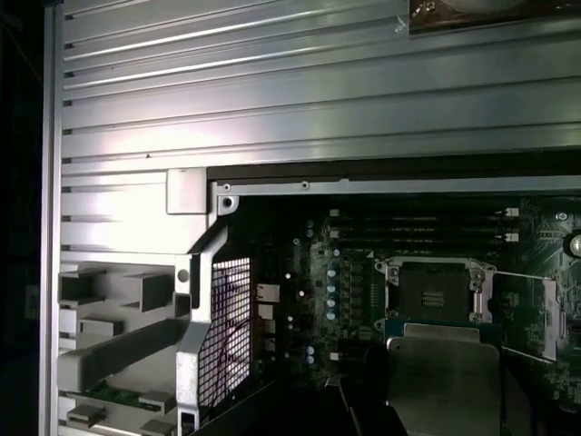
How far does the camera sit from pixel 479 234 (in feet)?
0.989

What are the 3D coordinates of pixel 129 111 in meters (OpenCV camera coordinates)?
(-0.196, -0.140, 0.439)

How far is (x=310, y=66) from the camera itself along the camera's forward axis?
0.370 m

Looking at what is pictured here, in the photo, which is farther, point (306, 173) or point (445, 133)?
point (445, 133)

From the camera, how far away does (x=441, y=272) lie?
311 mm

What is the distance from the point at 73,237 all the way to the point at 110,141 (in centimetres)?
13.7

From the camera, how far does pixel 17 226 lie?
163.6cm

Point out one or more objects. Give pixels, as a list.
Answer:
- chip (442, 382)

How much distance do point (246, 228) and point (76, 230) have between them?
318 mm

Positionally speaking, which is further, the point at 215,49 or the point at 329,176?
the point at 215,49

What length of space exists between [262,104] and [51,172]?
1.031ft

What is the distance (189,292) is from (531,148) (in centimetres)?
30.4

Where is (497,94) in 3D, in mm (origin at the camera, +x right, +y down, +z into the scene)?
(185, -115, 316)

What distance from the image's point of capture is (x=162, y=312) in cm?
41.6

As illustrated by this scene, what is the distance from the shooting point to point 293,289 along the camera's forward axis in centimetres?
35.1

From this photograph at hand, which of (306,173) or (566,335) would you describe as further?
(566,335)

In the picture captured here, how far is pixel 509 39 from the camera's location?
12.34 inches

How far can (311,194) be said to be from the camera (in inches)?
8.04
